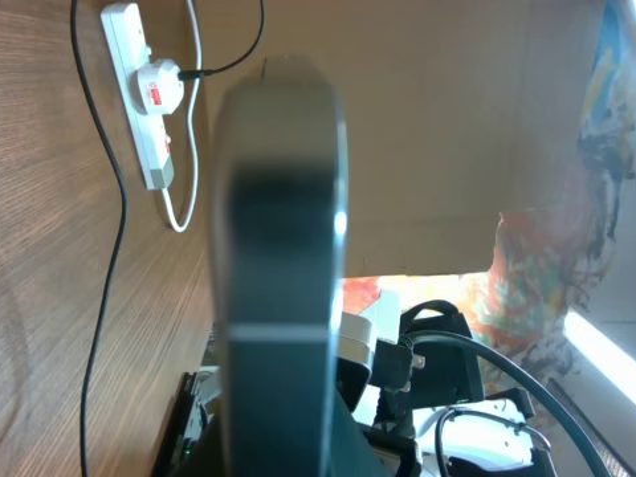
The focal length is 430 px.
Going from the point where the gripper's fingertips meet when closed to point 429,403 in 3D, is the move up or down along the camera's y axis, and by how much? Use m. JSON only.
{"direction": "down", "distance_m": 0.065}

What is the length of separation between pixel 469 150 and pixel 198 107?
55.7 centimetres

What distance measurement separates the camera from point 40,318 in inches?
11.56

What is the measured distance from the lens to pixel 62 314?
12.71 inches

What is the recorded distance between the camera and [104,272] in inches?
15.51

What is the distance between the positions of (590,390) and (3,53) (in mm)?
3395

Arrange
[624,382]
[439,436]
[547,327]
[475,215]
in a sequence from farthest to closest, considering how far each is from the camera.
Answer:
[547,327] > [624,382] > [475,215] > [439,436]

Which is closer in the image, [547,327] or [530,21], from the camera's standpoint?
[530,21]

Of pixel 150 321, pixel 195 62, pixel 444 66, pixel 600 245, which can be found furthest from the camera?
pixel 600 245

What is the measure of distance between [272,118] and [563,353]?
135.54 inches

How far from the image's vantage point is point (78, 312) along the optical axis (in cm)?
34.5

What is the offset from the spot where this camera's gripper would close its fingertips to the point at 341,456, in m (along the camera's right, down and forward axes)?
(0.011, -0.003, -0.033)

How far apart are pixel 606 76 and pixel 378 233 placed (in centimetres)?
213.1

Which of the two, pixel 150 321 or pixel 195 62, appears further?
pixel 195 62

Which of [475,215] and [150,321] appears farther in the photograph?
[475,215]

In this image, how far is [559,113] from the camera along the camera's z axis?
90.1cm

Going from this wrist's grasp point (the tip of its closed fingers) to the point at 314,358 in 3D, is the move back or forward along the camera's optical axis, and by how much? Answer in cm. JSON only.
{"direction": "back", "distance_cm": 4.3}

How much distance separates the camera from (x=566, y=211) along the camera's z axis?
8.663 ft

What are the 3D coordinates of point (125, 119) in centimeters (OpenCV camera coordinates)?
(-21.0, -12.9, 45.4)

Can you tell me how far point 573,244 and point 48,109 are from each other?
2.968 metres

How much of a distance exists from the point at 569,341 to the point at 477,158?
252.3 cm

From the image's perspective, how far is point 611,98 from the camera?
2.408 m

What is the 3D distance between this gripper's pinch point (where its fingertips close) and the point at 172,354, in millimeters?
559

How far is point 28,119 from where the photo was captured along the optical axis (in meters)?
0.288

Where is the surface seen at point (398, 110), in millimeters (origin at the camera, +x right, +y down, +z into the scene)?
(157, -253, 863)

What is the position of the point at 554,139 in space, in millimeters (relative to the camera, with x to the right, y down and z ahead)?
(492, -206, 926)

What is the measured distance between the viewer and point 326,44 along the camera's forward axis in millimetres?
798
